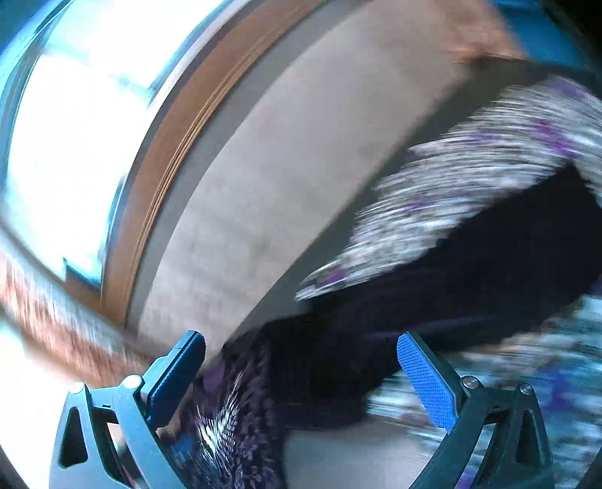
* **which farther the spot at pixel column 231, row 287 or the spot at pixel column 274, row 306:** spot at pixel column 231, row 287
* **the spot at pixel column 303, row 175 depth from viewpoint (centimeters):** 45.6
* **farther of the spot at pixel column 259, row 350 and the spot at pixel column 177, row 179:** spot at pixel column 177, row 179
* **the spot at pixel column 223, row 232 vs the spot at pixel column 170, row 178 farther:** spot at pixel column 223, row 232
